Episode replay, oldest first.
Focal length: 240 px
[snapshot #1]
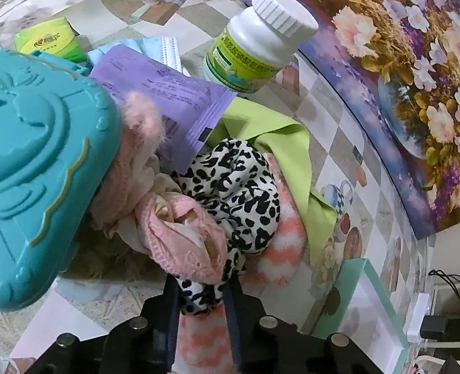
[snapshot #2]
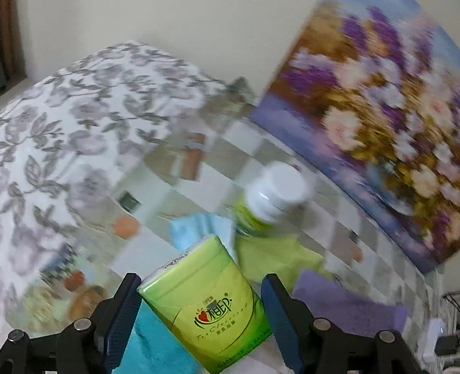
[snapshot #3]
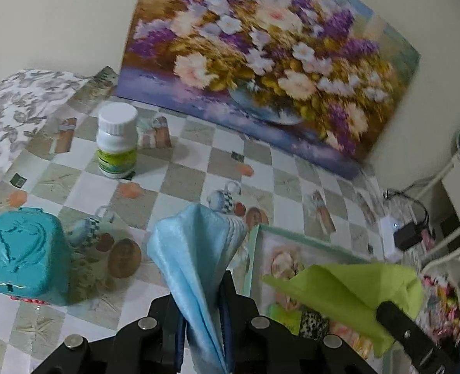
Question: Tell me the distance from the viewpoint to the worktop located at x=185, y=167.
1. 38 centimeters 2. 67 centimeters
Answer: 1. 38 centimeters

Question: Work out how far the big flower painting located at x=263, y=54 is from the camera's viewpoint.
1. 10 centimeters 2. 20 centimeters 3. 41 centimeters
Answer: 3. 41 centimeters

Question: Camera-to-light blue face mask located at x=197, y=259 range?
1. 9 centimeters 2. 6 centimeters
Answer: 1. 9 centimeters

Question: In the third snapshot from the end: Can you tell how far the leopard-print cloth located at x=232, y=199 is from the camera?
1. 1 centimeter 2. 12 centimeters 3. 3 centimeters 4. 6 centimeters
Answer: 2. 12 centimeters

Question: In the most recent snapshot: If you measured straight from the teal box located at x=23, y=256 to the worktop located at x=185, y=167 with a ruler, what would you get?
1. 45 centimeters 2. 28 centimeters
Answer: 2. 28 centimeters

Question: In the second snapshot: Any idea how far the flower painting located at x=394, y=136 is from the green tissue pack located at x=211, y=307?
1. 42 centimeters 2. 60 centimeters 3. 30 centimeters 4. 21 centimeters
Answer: 1. 42 centimeters

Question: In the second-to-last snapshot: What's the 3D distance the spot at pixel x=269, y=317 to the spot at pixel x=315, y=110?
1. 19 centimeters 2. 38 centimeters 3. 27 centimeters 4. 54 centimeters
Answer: 2. 38 centimeters

